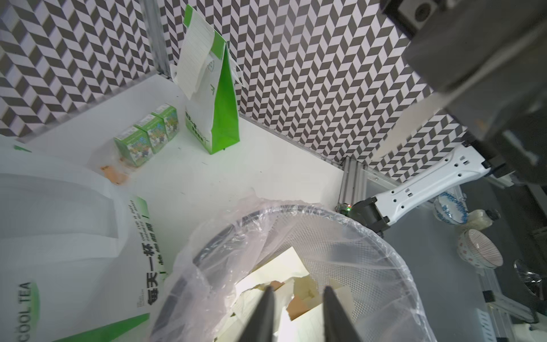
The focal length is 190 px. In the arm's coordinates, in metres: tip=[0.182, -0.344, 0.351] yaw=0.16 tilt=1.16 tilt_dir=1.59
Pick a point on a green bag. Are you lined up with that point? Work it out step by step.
Green bag: pixel (224, 113)
Where the gripper would land if lowered vertically: (233, 328)
Offset right in the image: about -0.098 m
Offset up in the image: about 0.388 m
Image right, in the arm's axes = (cos(yaw), sin(yaw)) = (cos(0.16), sin(0.16)) = (0.987, 0.159)
Image up, in the arm's axes = (-sin(yaw), cos(yaw)) = (-0.159, 0.987)
Move = offset right * image right + offset up * image up = -0.098 * (0.987, 0.159) + 0.388 * (-0.159, 0.987) = (-0.158, 0.367) m
New position = tip + move = (0.182, -0.344) + (-0.158, 0.367) = (0.024, 0.023) m
Length of the move = sqrt((-0.158)^2 + 0.367^2) = 0.400 m
Lined up (within 0.02 m)? 0.400 >= 0.02, so no
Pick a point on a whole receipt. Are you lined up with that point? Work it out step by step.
Whole receipt: pixel (195, 50)
Where the gripper would land if lowered vertically: (233, 328)
Offset right in the image: about -0.164 m
Offset up in the image: about 0.404 m
Image right, in the arm's axes = (cos(yaw), sin(yaw)) = (cos(0.16), sin(0.16)) = (0.987, 0.159)
Image up, in the arm's axes = (-sin(yaw), cos(yaw)) = (-0.159, 0.987)
Move = offset right * image right + offset up * image up = -0.164 * (0.987, 0.159) + 0.404 * (-0.159, 0.987) = (-0.226, 0.373) m
New position = tip + move = (0.182, -0.344) + (-0.226, 0.373) = (-0.044, 0.029) m
Length of the move = sqrt((-0.226)^2 + 0.373^2) = 0.436 m
Lined up (within 0.02 m)? 0.436 >= 0.02, so no
